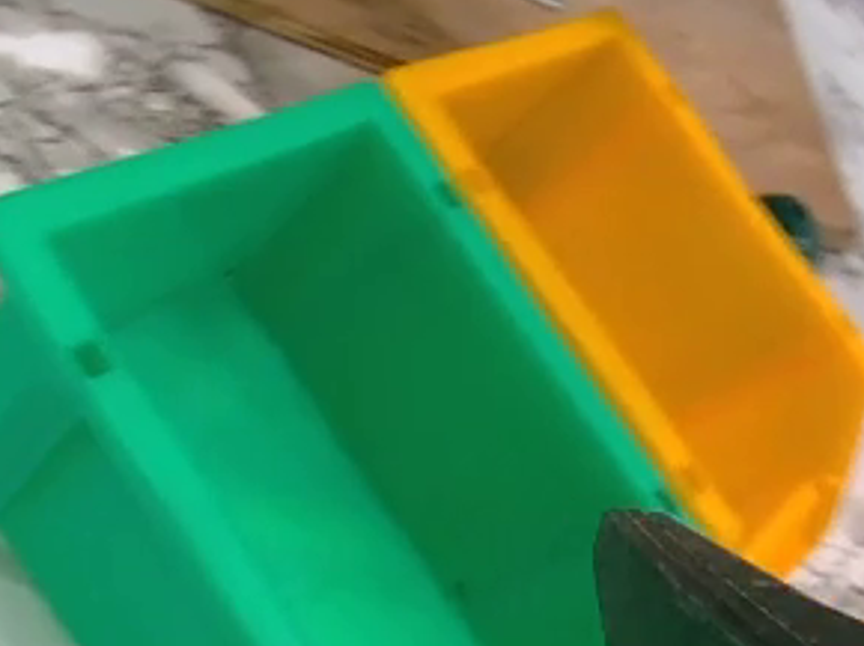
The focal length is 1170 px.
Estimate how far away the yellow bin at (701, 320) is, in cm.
36.7
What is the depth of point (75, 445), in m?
0.224
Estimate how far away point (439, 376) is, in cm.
29.6
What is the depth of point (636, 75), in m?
0.359
